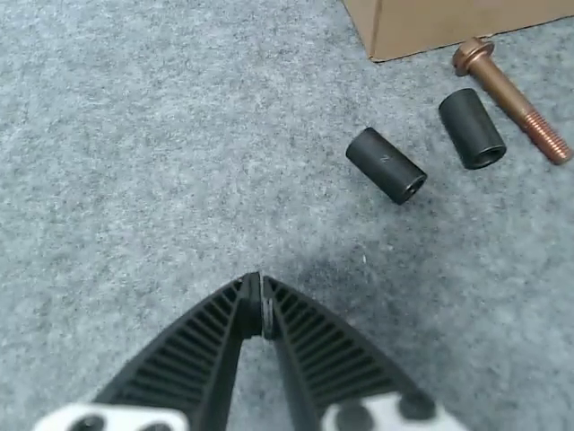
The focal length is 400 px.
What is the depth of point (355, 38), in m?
0.229
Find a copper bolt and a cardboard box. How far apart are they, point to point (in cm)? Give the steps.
Copper bolt: pixel (471, 58), depth ≈ 20.2 cm
Cardboard box: pixel (395, 29), depth ≈ 19.8 cm
Gap across the image ≈ 4.1 cm
Depth gap = 20.2 - 19.8 = 0.4 cm
Straight-line distance = sqrt(gap across the image^2 + depth gap^2) = sqrt(4.1^2 + 0.4^2) = 4.1 cm
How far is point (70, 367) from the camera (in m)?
0.164
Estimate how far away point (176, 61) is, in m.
0.230
